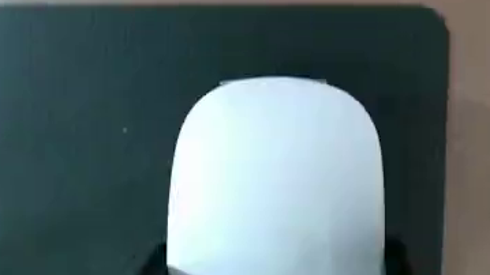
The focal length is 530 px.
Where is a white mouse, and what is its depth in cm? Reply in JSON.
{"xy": [275, 210], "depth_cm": 14.1}
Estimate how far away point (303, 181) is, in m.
0.142
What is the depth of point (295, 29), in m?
0.171
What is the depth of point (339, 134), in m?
0.144
